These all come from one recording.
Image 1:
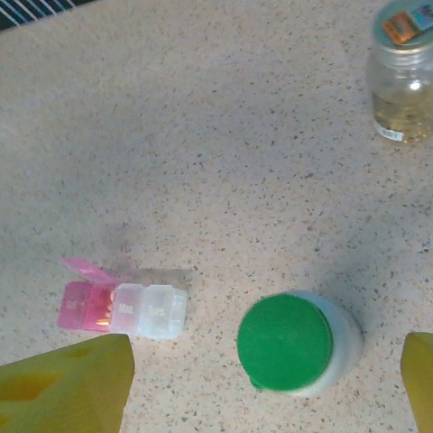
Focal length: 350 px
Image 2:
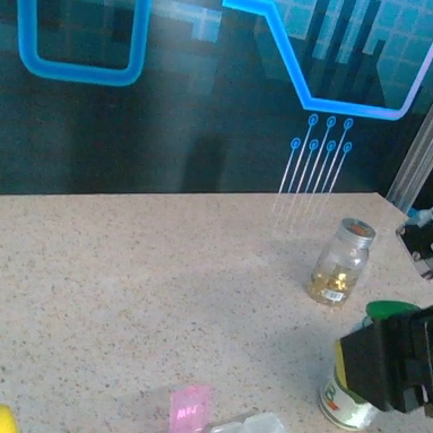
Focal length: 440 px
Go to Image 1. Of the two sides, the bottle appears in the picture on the right.
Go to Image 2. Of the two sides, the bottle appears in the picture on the right.
